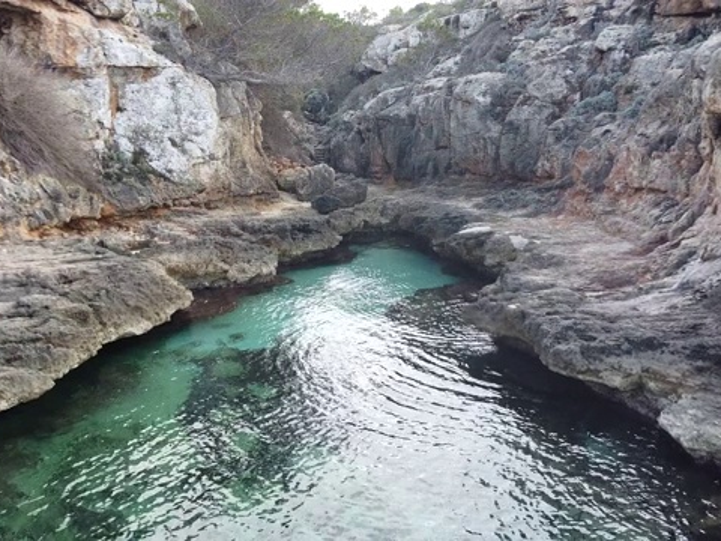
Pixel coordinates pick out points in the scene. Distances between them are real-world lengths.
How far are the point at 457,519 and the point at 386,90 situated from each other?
3232 cm

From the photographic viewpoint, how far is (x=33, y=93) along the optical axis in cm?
2064

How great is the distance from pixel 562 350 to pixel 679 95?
11134mm

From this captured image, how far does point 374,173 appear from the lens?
3693 centimetres

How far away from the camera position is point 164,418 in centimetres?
1295

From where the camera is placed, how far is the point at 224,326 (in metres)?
18.1

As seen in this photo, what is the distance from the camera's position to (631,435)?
1236 cm

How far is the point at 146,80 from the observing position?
23285mm

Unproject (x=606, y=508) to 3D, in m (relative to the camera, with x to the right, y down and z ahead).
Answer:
(3.41, 3.32, 10.40)

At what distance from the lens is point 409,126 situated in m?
34.7

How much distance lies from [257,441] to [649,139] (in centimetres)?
1512

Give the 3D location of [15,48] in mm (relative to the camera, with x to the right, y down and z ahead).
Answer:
(-10141, -6524, 20863)

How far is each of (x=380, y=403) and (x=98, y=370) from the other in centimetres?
595

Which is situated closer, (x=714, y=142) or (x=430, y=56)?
(x=714, y=142)

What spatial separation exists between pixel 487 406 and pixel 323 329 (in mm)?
5595

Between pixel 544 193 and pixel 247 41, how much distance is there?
13.5 meters

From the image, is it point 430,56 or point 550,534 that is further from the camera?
point 430,56

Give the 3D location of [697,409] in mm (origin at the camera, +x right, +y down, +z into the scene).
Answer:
(5077, 2098, 11338)

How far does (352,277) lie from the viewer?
23.9 metres

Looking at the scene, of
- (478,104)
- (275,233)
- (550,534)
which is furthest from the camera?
(478,104)

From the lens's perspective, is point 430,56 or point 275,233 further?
point 430,56

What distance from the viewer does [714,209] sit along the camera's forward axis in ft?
54.5

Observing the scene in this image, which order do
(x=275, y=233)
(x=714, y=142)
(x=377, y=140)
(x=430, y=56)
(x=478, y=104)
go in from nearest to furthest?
(x=714, y=142), (x=275, y=233), (x=478, y=104), (x=377, y=140), (x=430, y=56)
